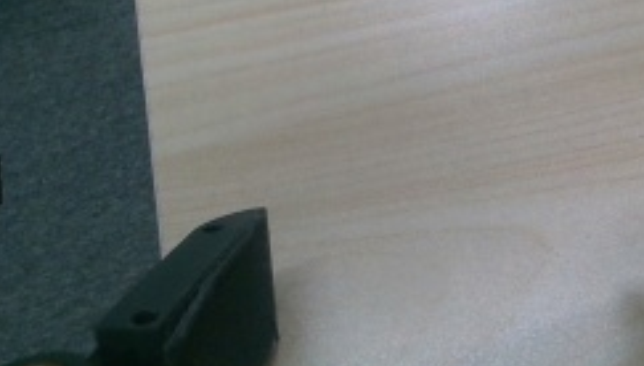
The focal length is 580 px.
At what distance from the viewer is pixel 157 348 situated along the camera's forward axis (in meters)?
0.06

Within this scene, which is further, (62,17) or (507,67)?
(62,17)

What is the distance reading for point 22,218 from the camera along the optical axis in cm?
96.9

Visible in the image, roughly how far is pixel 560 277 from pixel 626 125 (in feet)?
0.13

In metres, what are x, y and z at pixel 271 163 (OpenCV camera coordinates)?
(-0.010, -0.004, 0.126)

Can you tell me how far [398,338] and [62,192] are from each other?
0.98 m

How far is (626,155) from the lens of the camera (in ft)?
0.38

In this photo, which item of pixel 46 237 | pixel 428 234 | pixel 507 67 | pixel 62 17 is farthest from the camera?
pixel 62 17

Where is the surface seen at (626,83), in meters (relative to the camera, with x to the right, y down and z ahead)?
(0.070, -0.023, 0.125)

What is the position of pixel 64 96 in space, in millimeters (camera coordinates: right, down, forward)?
(-442, -149, 1100)

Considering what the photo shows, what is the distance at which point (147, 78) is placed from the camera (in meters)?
0.14

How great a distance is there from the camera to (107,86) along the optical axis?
3.611 ft

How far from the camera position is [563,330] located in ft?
0.32

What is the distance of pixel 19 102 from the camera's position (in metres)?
1.11

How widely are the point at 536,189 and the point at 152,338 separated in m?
0.08

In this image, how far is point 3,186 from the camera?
100.9 cm

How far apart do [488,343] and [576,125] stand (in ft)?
0.18

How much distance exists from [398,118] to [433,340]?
2.01 inches

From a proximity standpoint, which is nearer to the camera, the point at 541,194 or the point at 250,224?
the point at 250,224

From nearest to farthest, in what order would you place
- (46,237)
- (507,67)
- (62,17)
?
1. (507,67)
2. (46,237)
3. (62,17)

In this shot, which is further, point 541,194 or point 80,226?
point 80,226

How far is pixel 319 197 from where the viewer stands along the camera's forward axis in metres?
0.12
